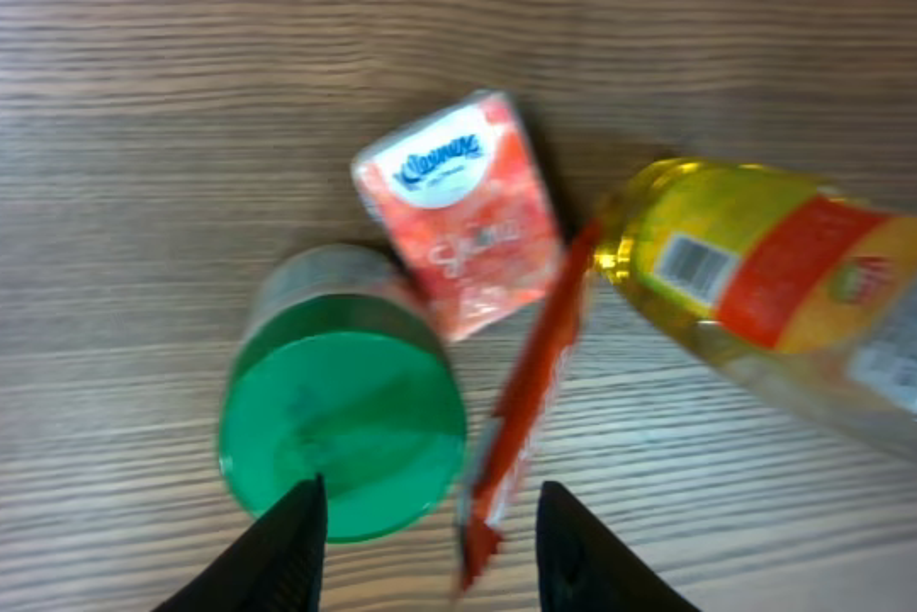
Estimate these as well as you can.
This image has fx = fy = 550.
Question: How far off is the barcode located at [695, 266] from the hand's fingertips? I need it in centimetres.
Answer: The gap is 12.0 cm.

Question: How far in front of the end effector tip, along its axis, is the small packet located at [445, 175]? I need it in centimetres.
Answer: 10.9 cm more.

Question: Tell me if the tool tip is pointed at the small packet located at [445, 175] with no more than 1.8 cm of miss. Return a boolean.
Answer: false

